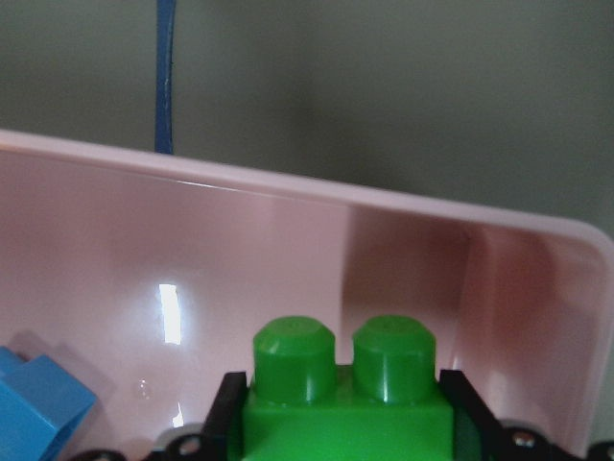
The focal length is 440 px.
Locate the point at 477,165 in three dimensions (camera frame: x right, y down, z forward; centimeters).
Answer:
(7.9, -3.0, 21.4)

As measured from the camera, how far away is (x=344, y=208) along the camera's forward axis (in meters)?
0.219

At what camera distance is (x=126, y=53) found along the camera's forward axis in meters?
0.223

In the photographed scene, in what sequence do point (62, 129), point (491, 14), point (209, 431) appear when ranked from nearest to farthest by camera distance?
point (209, 431), point (491, 14), point (62, 129)

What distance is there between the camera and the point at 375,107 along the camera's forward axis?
0.215m

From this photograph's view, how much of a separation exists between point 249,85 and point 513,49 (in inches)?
4.97

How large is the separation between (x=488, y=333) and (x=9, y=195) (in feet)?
0.823

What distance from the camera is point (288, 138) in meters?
0.220

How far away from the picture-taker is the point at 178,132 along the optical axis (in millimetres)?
226

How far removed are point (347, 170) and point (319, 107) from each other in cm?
3.4

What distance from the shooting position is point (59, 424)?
20.8 centimetres

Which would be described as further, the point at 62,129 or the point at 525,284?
the point at 62,129

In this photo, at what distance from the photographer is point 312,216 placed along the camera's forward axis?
0.221 m

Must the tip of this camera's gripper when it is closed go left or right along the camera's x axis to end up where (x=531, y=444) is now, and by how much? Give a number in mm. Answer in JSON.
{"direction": "right", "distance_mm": 41}

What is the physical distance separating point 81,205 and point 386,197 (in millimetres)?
160

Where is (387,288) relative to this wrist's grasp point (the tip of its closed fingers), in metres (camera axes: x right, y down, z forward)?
(0.026, -0.030, 0.060)

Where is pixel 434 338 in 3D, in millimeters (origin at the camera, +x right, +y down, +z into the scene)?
(39, 36, 142)

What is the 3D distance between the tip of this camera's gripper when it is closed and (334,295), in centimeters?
6.9

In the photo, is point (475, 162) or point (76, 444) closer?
point (475, 162)

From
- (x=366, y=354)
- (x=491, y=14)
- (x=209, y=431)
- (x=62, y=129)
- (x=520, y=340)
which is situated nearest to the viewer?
(x=209, y=431)

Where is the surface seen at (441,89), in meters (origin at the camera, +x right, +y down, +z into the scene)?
(0.061, -0.066, 0.211)

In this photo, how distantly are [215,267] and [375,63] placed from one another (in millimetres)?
128

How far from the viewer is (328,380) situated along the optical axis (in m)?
0.139

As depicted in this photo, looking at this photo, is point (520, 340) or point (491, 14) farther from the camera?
point (491, 14)

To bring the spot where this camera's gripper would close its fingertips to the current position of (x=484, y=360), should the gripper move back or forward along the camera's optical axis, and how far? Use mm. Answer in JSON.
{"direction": "forward", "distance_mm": 32}

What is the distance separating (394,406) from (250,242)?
118 mm

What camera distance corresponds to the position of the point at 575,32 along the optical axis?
20.3 cm
